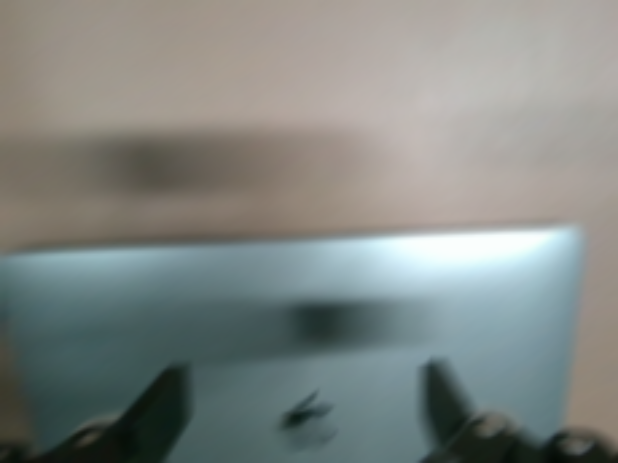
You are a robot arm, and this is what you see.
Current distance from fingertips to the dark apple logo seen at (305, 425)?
Approximately 87 mm.
